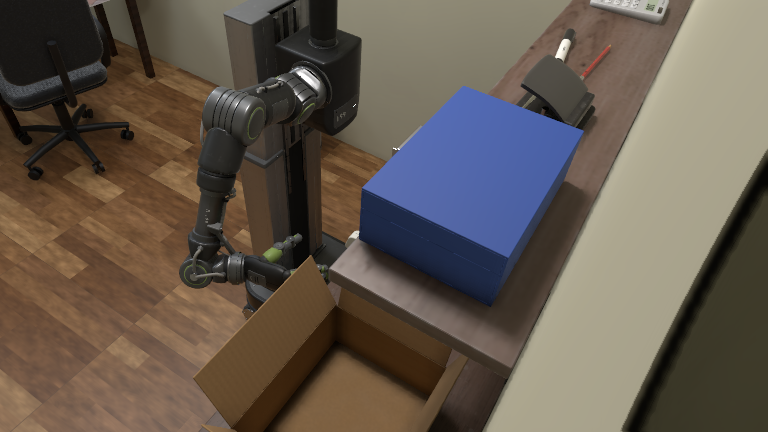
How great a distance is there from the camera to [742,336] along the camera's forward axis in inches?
18.93

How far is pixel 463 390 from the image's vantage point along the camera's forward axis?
107.2 cm

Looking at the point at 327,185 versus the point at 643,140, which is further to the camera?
the point at 327,185

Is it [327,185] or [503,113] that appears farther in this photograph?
[327,185]

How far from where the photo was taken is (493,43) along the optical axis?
2.087 metres

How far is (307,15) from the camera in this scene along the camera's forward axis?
1353mm

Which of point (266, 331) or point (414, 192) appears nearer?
point (414, 192)

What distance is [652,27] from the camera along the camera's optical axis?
1.076 m

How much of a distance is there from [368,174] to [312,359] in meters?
1.733

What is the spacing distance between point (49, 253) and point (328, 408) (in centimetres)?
176.9

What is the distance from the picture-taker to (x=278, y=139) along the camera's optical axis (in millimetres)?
1477

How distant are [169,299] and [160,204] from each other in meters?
0.551

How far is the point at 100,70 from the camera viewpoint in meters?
2.363

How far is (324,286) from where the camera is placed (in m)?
1.005

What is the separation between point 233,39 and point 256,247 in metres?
0.738

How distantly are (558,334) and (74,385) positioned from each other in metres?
2.146

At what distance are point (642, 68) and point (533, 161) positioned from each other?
488 millimetres

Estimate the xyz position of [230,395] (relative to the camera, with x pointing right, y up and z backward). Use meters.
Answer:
(-0.243, -0.284, -0.849)

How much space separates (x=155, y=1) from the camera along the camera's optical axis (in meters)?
3.018

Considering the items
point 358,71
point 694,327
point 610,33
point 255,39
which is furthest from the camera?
point 358,71

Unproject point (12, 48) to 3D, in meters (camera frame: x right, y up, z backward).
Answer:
(-1.376, 0.620, -1.988)

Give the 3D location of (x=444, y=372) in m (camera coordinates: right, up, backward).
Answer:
(0.106, -0.275, -0.942)

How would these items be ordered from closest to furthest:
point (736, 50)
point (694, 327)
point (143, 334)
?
point (736, 50) < point (694, 327) < point (143, 334)
